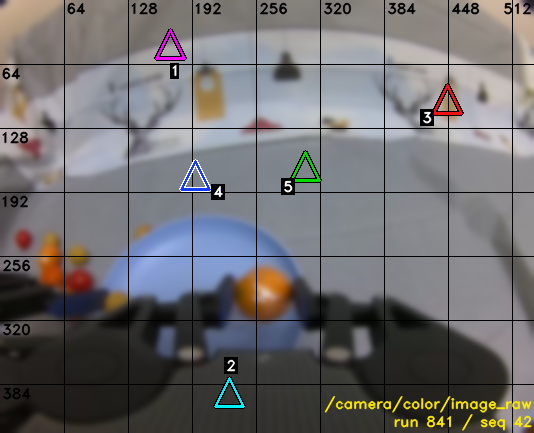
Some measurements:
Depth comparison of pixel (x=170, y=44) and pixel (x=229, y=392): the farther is pixel (x=170, y=44).
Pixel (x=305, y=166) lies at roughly 0.360m from the camera.
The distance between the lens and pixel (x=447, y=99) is 0.469m.
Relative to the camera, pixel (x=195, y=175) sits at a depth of 0.360m.
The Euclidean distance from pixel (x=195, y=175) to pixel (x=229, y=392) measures 0.348m.
